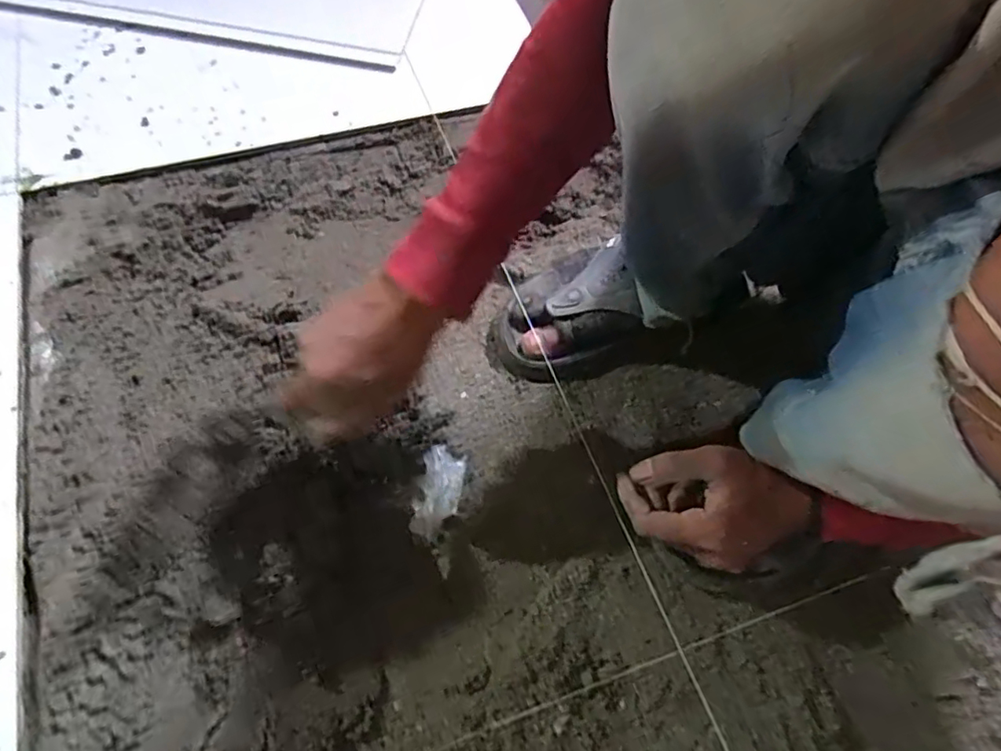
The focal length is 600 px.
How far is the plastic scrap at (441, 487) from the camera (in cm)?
53.0
